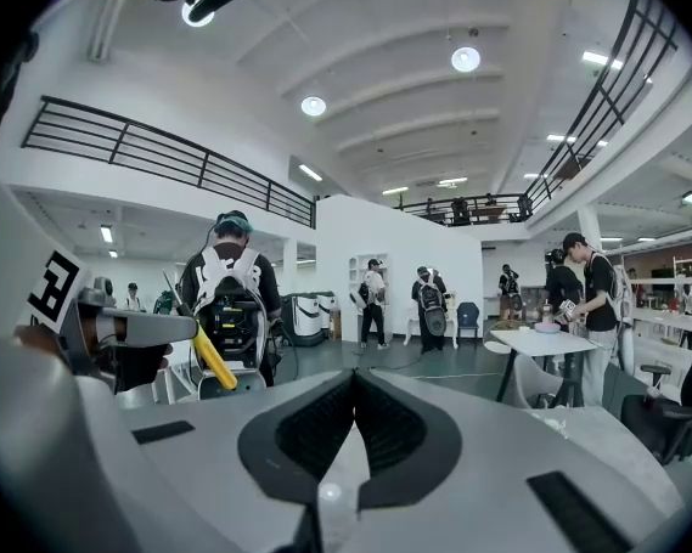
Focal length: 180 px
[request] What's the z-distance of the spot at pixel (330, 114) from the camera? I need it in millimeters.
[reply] That's 4583 millimeters.
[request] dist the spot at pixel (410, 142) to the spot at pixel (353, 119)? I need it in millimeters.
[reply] They're about 2120 millimeters apart.
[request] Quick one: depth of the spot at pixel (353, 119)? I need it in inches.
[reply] 186.0 inches, roughly.
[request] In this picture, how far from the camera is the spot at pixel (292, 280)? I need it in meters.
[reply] 4.317 meters.
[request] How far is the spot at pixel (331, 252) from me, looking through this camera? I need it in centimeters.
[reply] About 464.8 centimeters from the camera.
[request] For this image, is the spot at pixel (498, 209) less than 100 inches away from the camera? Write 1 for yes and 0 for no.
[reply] 0
